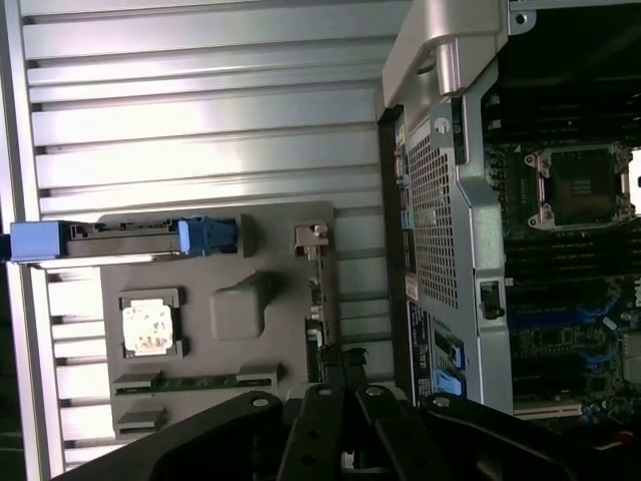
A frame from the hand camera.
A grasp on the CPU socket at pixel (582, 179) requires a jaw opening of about 0.08 m.
